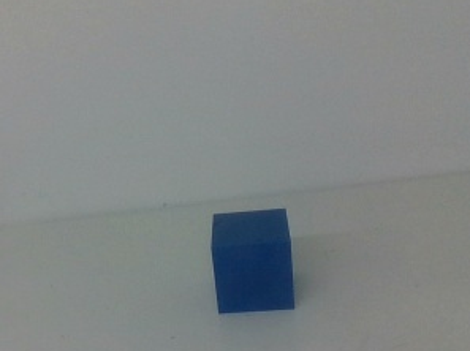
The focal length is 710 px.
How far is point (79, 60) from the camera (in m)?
0.605
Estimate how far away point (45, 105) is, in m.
0.623
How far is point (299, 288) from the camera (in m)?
0.498
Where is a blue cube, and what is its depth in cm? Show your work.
Pixel: (250, 242)
Opposite edges: (249, 212), (255, 310)
Size in pixels = sqrt((255 - 249)^2 + (310 - 212)^2) = 98 px
True size: about 6.6 cm
Distance from the camera = focal length * true size / size in pixels = 710 * 6.6 / 98 = 47.8 cm
